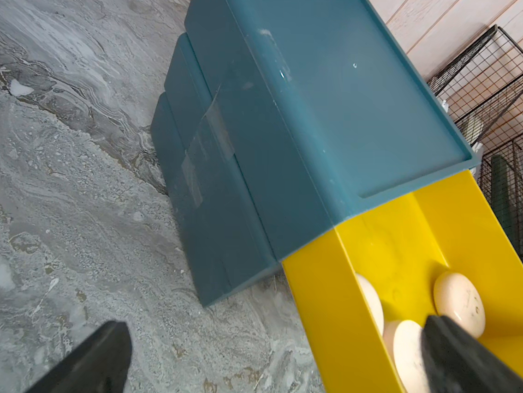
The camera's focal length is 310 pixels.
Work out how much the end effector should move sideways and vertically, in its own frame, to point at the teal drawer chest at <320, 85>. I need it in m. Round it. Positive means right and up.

[0.03, 0.03]

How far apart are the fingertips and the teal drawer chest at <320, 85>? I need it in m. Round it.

0.14

